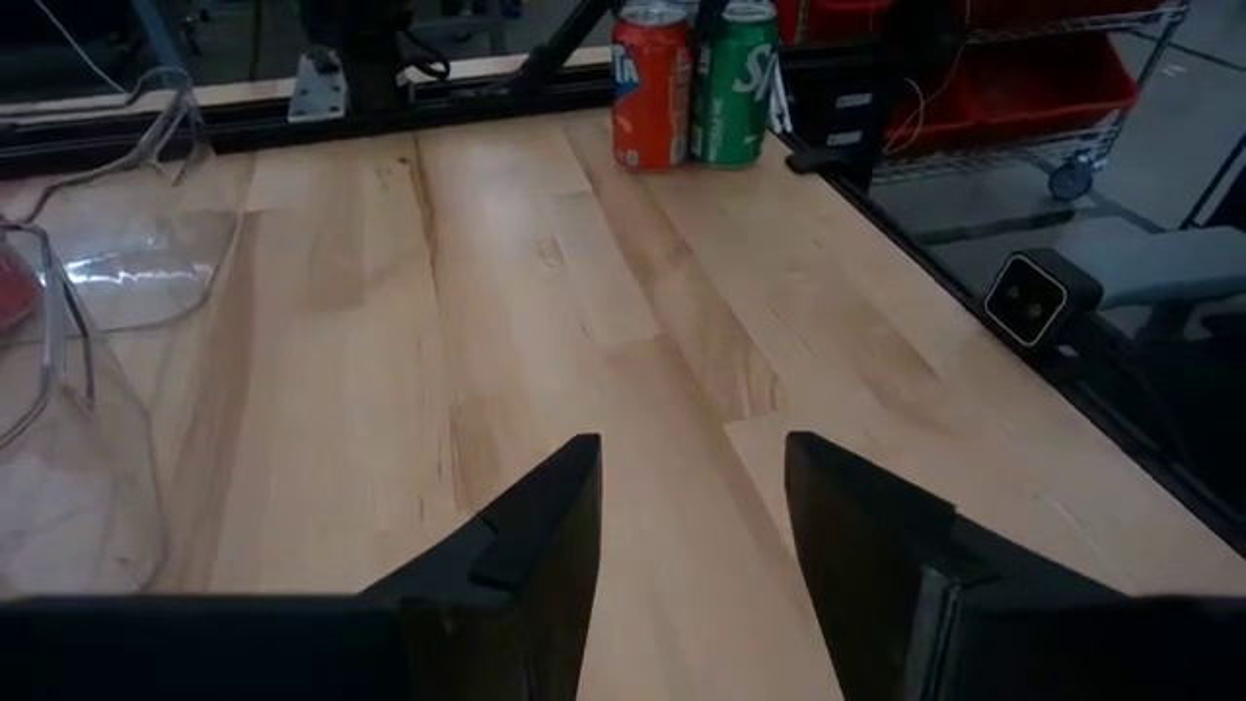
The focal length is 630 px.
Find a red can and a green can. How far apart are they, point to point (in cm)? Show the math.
Red can: pixel (651, 51), depth ≈ 47.7 cm
Green can: pixel (736, 59), depth ≈ 49.3 cm
Offset in the image plane ≈ 6.8 cm
Depth offset = 49.3 - 47.7 = 1.6 cm
Straight-line distance = √(offset in the image plane² + depth offset²) = √(6.8² + 1.6²) = 7.0 cm
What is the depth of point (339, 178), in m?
0.547
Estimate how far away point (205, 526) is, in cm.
29.6
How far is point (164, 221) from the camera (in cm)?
49.3
